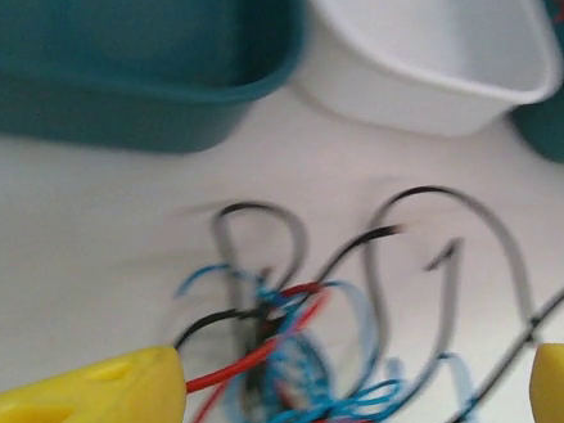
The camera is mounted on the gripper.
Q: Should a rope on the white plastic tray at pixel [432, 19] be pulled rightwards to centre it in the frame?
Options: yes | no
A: no
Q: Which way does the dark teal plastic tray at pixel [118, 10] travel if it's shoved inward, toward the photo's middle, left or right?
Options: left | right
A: right
